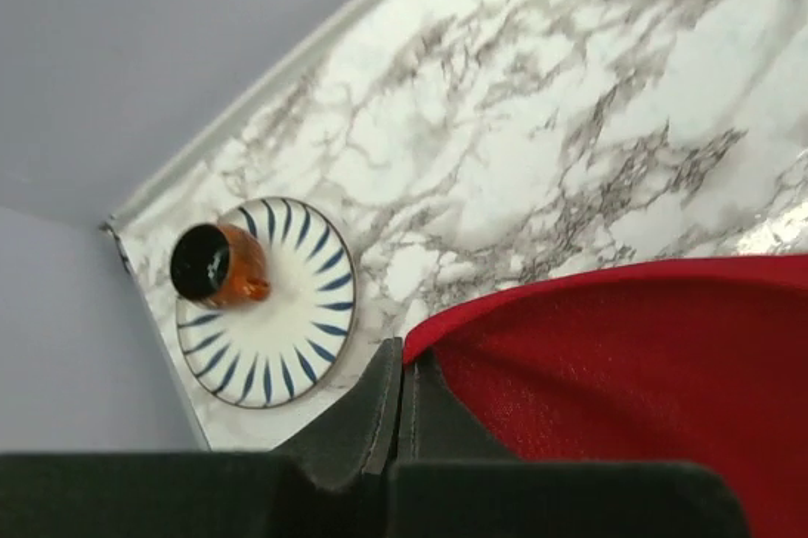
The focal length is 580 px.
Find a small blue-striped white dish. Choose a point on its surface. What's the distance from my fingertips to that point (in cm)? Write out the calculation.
Where the fingertips would meet: at (409, 353), depth: about 14.9 cm
Small blue-striped white dish: at (257, 355), depth: about 55.2 cm
Forward = object depth - fingertip depth = 55.2 - 14.9 = 40.3 cm
Right of the fingertips: about -16.2 cm
Down from the fingertips: about 5.3 cm
Straight-line distance = sqrt(forward^2 + right^2 + down^2) = sqrt(40.3^2 + (-16.2)^2 + 5.3^2) = 43.8 cm
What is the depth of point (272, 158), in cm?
59.3
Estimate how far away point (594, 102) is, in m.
0.486
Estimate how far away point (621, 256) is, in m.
0.458
